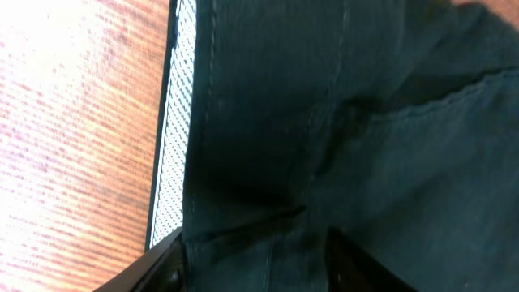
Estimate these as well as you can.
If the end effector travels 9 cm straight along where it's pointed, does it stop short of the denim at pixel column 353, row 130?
No.
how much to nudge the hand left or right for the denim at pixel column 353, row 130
Right 0.042 m.
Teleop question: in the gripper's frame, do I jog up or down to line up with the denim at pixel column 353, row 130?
Up.
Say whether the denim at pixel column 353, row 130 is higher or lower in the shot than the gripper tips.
Higher.
